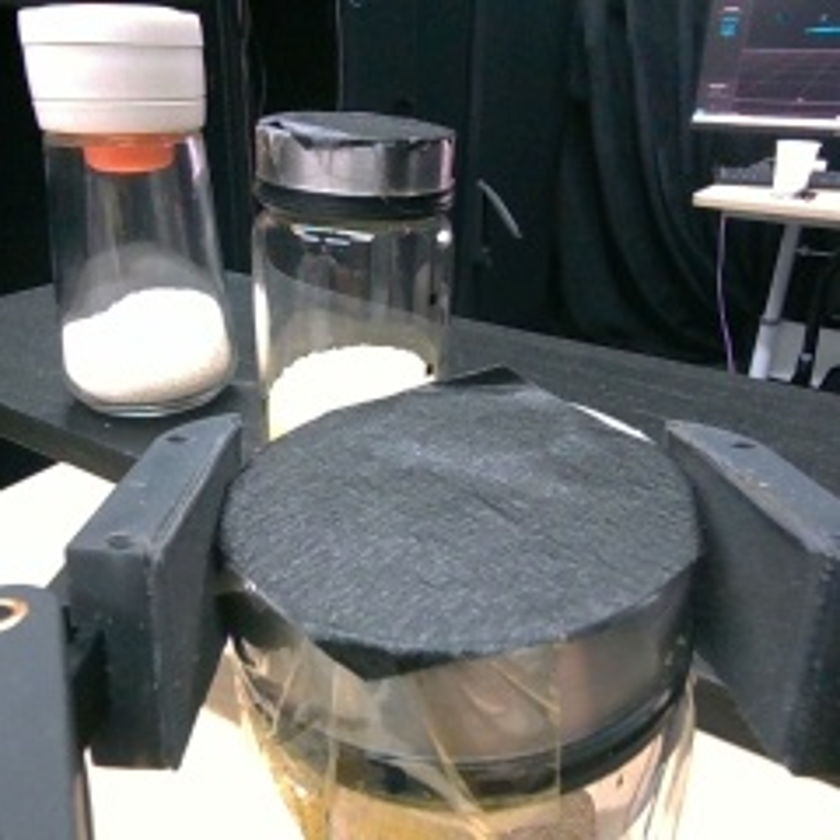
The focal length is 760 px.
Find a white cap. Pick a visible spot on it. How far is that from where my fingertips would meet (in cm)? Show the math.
Where the fingertips would meet: at (443, 463), depth ≈ 11.2 cm
White cap: at (113, 57), depth ≈ 22.9 cm
Ahead = object depth - fingertip depth = 22.9 - 11.2 = 11.7 cm
Right of the fingertips ≈ -9.0 cm
Down from the fingertips ≈ -11.6 cm
Total distance = sqrt(ahead^2 + right^2 + down^2) = sqrt(11.7^2 + (-9.0)^2 + (-11.6)^2) = 18.8 cm
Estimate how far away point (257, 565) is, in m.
0.071
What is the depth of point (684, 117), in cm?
201.5
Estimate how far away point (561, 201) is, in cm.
223.3
